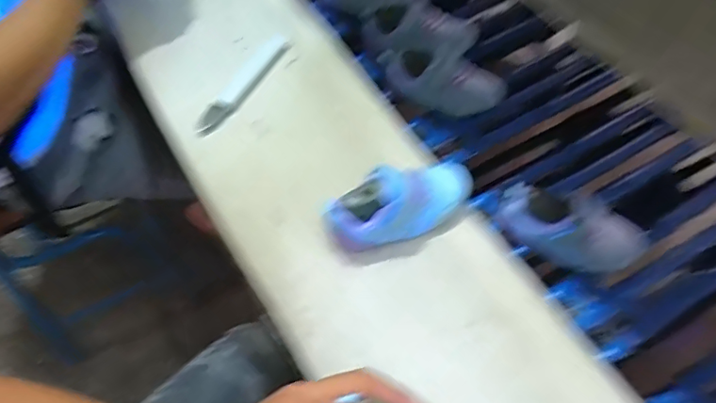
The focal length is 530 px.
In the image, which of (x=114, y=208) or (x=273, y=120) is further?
(x=114, y=208)

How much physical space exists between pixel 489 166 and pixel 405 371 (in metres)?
0.497

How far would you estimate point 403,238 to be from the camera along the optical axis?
54.9 centimetres

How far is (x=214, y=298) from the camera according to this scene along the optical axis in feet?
4.341

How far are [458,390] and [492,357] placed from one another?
0.144 ft

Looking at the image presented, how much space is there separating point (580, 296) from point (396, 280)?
216 millimetres

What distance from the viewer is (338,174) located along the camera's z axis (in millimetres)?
624

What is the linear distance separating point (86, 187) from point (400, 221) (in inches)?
21.15

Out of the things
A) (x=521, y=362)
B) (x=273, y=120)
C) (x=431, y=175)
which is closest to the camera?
(x=521, y=362)

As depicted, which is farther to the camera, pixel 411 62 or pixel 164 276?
pixel 164 276

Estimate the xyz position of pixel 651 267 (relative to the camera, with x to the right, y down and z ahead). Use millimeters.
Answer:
(335, 76, 629)

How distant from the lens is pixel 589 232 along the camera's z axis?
22.57 inches

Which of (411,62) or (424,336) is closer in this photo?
(424,336)

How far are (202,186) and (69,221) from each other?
3.210ft

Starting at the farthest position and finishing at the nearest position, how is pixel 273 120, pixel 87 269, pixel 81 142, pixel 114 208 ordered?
pixel 114 208 → pixel 87 269 → pixel 81 142 → pixel 273 120

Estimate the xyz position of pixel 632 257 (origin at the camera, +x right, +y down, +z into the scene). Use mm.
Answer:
(300, 62, 602)

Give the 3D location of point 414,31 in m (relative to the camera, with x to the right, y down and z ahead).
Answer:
(0.073, -0.225, 0.717)

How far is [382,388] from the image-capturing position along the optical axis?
383 mm

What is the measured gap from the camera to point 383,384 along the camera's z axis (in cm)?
38.5

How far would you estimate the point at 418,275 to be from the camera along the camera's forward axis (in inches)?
21.22

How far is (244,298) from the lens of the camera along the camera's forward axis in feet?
4.395

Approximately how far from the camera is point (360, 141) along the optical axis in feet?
2.166

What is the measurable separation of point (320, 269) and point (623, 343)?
1.062 ft
